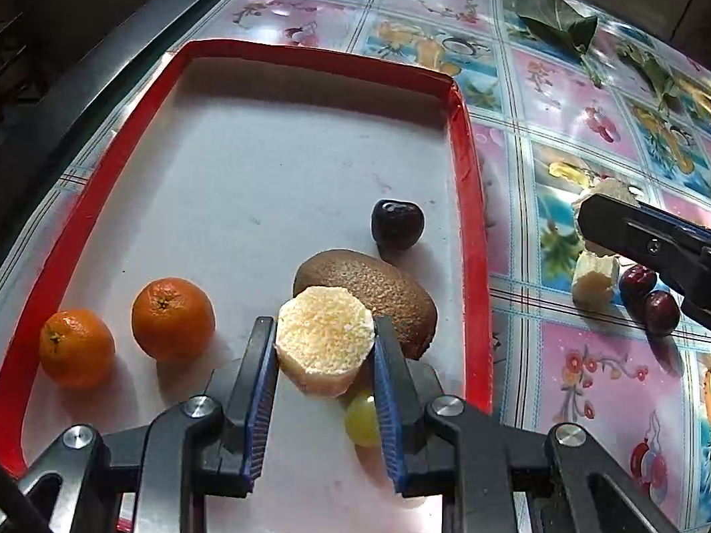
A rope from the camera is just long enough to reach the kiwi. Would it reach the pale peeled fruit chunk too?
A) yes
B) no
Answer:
A)
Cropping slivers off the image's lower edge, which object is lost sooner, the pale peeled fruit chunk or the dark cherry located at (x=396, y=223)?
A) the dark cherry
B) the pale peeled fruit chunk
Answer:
B)
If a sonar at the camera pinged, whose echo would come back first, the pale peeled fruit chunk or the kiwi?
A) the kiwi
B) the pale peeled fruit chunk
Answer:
B)
